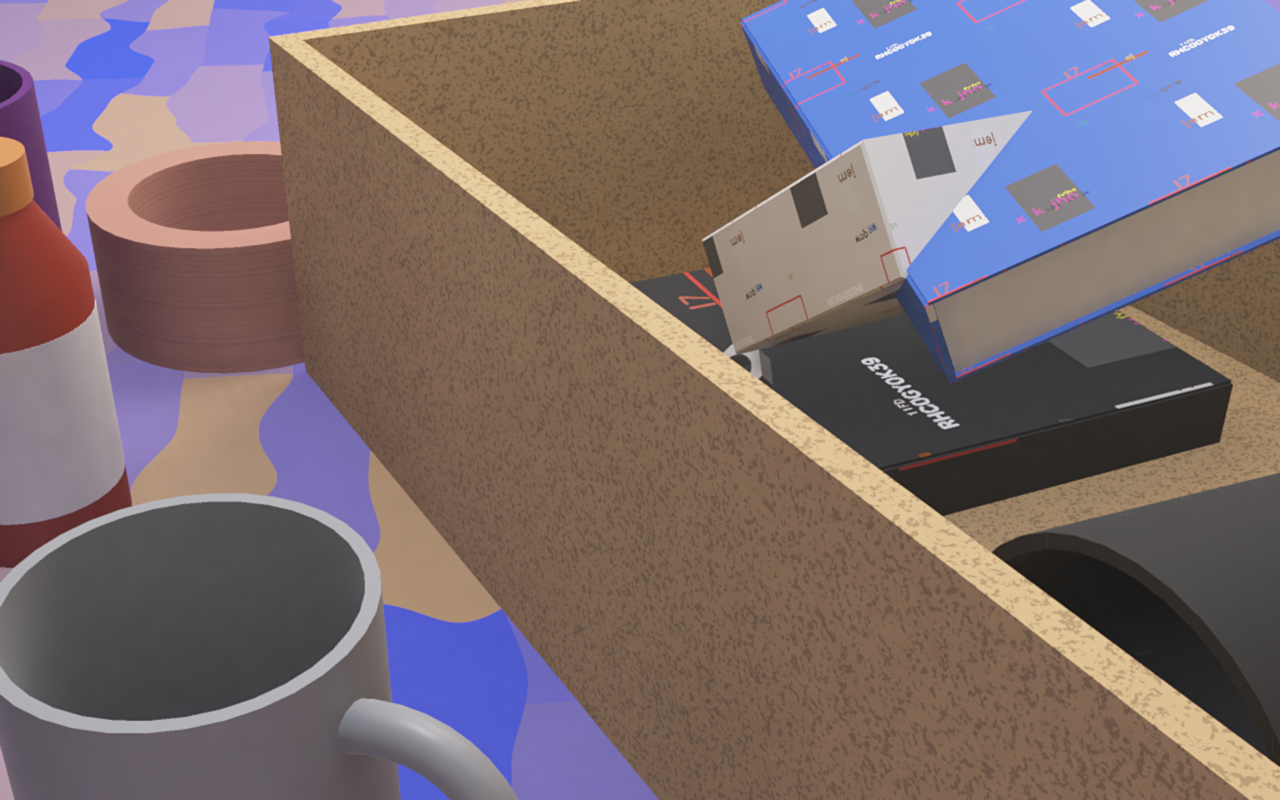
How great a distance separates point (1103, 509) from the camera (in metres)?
0.462

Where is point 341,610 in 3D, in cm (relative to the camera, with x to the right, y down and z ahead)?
(-6.1, 4.3, 31.3)

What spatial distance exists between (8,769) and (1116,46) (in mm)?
328

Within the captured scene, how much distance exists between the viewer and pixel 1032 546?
10.62 inches

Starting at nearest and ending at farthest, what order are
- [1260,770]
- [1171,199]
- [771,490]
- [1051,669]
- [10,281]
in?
[1260,770], [1051,669], [771,490], [1171,199], [10,281]

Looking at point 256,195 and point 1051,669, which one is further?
point 256,195

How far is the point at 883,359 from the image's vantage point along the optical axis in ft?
1.630

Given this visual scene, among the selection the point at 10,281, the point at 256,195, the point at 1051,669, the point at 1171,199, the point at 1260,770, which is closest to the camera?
the point at 1260,770

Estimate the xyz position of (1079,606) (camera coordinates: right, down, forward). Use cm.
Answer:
(8.8, 4.1, 30.5)

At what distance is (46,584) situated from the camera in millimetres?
296

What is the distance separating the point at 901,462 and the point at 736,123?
189 mm

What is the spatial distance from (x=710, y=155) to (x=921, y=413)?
6.32 inches

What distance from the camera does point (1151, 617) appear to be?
1.030ft

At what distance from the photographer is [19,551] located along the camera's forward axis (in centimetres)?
43.2

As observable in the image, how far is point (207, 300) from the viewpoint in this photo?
0.523 meters

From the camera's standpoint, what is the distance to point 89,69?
0.837 metres

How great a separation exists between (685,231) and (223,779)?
1.198 feet

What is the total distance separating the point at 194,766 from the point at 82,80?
2.136 ft

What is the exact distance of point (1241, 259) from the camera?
1.754 feet

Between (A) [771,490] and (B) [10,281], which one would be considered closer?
(A) [771,490]

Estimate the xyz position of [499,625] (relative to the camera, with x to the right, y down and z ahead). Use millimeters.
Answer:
(-38, 61, 415)

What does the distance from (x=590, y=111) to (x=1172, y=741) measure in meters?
0.382
